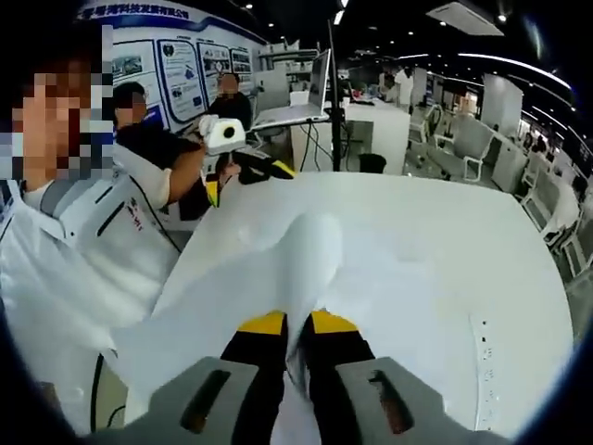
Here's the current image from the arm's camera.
the point at (210, 244) depth estimate ... 39.0 centimetres.
depth to the point at (232, 217) ... 45.0 centimetres.
the point at (227, 324) distance from viewpoint ... 26.0 centimetres.
